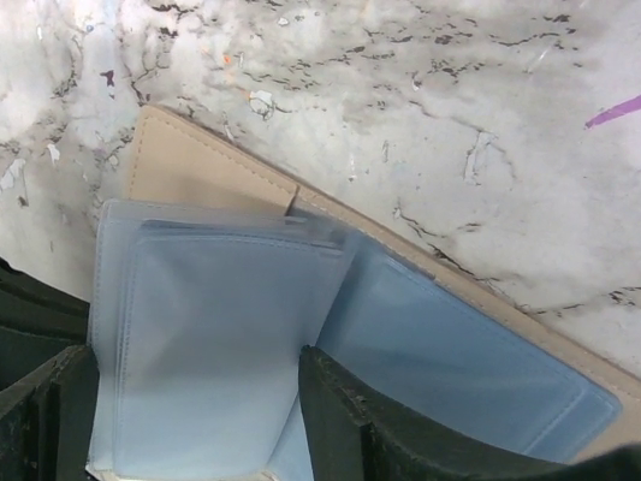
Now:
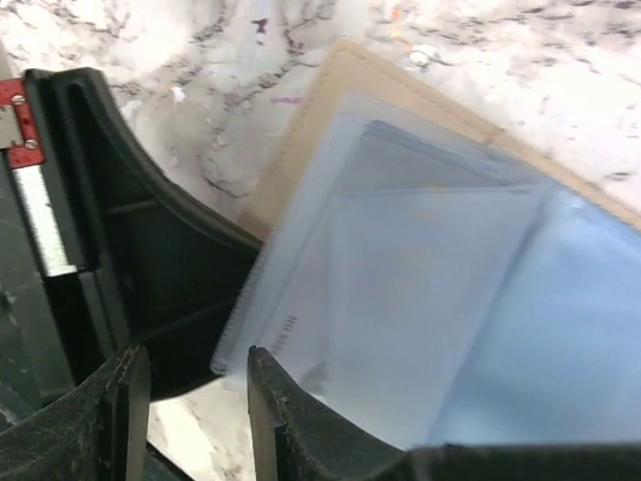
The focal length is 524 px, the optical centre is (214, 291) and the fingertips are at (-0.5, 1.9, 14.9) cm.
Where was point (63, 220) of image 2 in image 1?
out of view
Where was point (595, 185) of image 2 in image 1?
[446, 238]
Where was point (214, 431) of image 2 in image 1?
[157, 477]
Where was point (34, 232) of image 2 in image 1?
out of view
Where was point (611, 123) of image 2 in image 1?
[455, 170]
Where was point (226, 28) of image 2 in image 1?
[79, 82]
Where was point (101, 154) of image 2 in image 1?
out of view
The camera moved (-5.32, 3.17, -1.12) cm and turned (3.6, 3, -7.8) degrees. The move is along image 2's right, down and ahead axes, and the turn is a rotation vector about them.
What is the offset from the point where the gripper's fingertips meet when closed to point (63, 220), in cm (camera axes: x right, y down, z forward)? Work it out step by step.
In image 1: out of view, so can't triangulate
Estimated depth: about 13.2 cm
Right of the camera = (x - centre x) * depth / focal length = (63 - 214) * 13.2 / 524 = -3.8 cm
Down from the camera = (y - centre y) * depth / focal length = (220 - 291) * 13.2 / 524 = -1.8 cm
Offset = (right, down, depth) - fingertips = (-3.8, -1.8, 13.2) - (-0.5, 1.9, 14.9) = (-3.3, -3.7, -1.7) cm
If I closed now, would that point be between the fingertips? no
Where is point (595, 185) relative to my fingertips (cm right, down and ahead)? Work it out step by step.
In image 1: (446, 238)
Lens distortion: small
With the camera's turn undone = (446, 238) rotated by (-3.6, -3, 7.8) degrees = (416, 301)
Disparity in x = 416 - 595 = -179 px
Pixels from centre = 416 - 214 = 202 px
Depth = (focal length * move right - pixels from centre * move ahead) / disparity = (524 * (-5.32) - 202 * (-1.12)) / (-179) = (-2787.68 - (-226.24)) / (-179) = -2561.44 / (-179) = 14.3 cm
Right of the camera: about 10.6 cm
Down from the camera: about -2.9 cm
Offset = (right, down, depth) - fingertips = (10.6, -2.9, 14.3) - (-0.5, 1.9, 14.9) = (11.1, -4.8, -0.6) cm
If I closed now, would that point be between the fingertips? no
